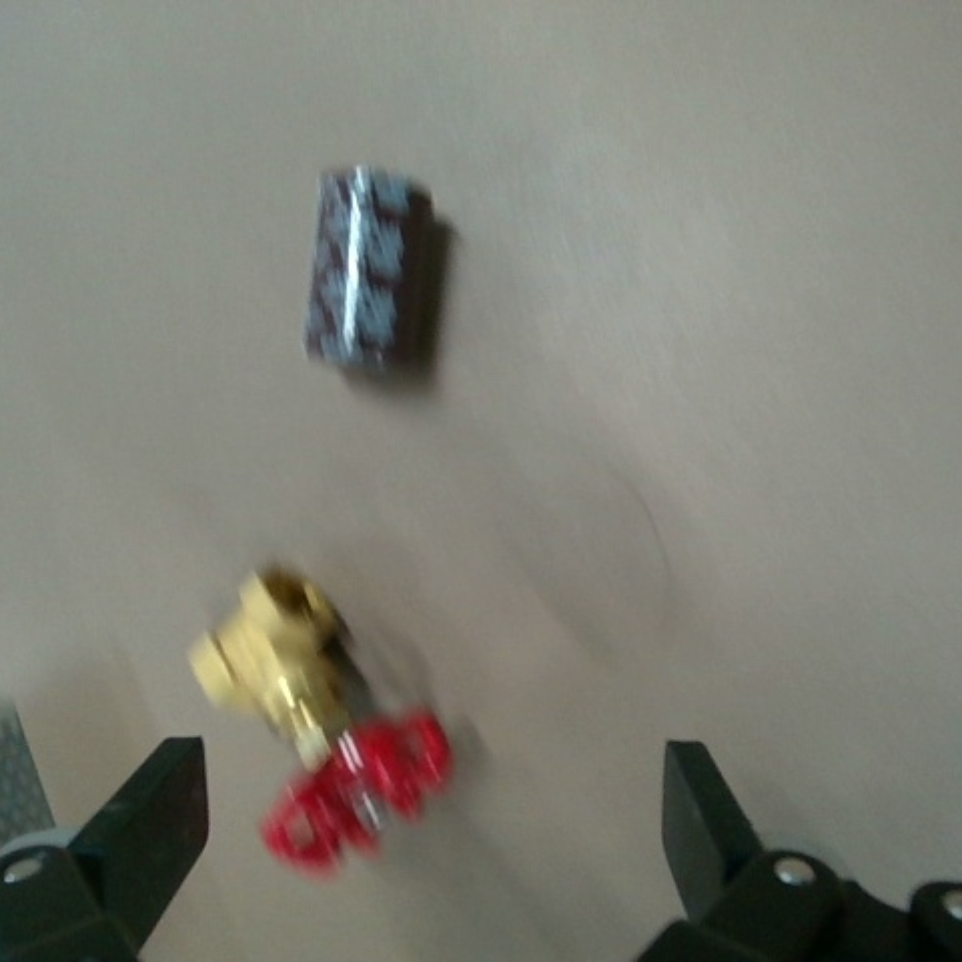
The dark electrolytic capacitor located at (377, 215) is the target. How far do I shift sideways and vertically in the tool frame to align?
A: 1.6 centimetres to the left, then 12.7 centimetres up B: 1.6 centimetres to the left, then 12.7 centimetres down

A

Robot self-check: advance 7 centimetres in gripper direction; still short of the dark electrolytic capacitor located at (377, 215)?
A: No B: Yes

A

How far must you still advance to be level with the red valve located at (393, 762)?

1.4 centimetres.

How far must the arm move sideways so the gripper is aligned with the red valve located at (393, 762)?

1.0 centimetres to the left.

